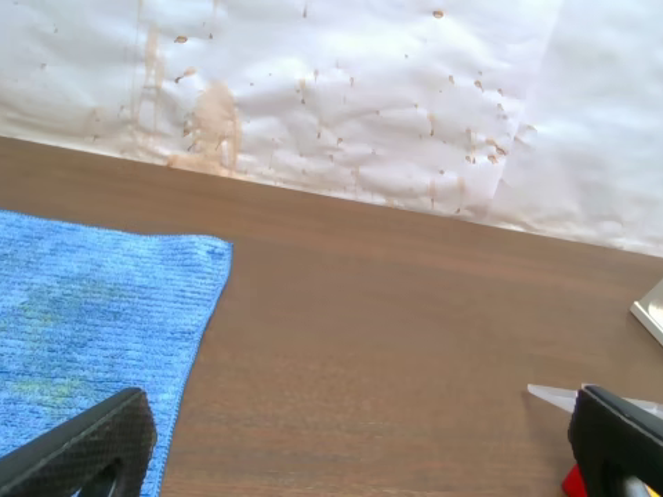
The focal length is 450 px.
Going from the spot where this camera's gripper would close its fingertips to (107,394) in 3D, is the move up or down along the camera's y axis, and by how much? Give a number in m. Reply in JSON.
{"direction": "down", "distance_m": 0.054}

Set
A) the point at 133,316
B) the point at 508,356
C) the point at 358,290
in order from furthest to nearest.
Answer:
the point at 358,290
the point at 508,356
the point at 133,316

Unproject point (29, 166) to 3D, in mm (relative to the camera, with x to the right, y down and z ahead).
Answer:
(-341, -93, 519)

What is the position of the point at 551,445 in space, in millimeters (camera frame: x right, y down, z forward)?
(159, 142, 314)

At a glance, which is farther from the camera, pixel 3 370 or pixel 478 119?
pixel 478 119

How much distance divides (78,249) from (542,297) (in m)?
0.469

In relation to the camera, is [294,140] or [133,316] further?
[294,140]

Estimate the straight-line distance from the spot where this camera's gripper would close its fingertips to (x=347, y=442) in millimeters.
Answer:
211

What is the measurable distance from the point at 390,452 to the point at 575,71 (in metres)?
0.516

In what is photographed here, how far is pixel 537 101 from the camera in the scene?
0.564 m

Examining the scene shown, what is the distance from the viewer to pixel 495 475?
0.285m

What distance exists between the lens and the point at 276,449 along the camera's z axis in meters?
0.273

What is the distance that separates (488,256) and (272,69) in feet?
1.145

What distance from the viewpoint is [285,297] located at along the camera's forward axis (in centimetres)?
40.3

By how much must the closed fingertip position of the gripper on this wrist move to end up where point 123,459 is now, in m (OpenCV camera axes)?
(-0.046, 0.006, -0.005)

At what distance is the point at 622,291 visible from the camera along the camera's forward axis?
0.541 meters

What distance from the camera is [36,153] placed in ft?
1.795

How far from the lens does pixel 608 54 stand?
0.541 metres

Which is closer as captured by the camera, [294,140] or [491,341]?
[491,341]

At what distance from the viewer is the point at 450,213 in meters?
0.633

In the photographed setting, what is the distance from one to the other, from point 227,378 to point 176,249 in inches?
6.28

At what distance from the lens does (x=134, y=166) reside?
570mm

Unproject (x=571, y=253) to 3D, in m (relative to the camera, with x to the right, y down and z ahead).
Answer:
(0.333, 0.007, 0.606)

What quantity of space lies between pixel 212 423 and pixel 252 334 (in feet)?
0.278

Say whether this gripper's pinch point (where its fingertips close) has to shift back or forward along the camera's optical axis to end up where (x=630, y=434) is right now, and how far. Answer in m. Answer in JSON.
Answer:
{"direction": "back", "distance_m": 0.025}

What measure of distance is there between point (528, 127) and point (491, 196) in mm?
103

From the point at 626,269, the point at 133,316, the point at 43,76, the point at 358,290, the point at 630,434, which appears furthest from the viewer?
the point at 626,269
